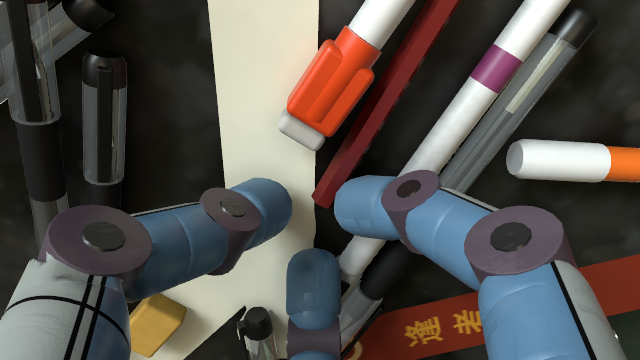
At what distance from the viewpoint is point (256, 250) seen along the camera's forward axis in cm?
14.9

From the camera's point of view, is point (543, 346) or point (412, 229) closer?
point (543, 346)

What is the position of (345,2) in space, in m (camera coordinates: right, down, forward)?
(0.007, -0.047, 0.112)

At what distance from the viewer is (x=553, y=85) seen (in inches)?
4.87

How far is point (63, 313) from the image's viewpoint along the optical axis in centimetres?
6.1

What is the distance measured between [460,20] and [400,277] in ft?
0.300

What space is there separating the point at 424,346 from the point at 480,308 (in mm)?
111

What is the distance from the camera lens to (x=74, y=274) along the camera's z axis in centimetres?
6.8

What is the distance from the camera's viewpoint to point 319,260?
0.441 feet

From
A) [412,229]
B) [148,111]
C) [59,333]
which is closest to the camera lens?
[59,333]

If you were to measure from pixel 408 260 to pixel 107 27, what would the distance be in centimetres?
11.4

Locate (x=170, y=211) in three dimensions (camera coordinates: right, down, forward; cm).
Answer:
(-3.3, 0.7, 9.3)

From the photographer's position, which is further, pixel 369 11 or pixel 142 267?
pixel 369 11

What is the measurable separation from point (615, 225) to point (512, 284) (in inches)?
4.23

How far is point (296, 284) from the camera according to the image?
133 millimetres

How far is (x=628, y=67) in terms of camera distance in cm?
12.2

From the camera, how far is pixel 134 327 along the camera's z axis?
0.507 ft

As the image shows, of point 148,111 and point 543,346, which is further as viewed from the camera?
point 148,111

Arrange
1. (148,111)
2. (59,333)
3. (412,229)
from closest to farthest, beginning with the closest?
(59,333), (412,229), (148,111)

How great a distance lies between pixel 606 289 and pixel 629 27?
9.9 cm

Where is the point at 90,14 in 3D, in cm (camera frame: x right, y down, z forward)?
(-5.7, -4.1, 10.4)

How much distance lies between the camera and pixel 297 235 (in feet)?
0.480
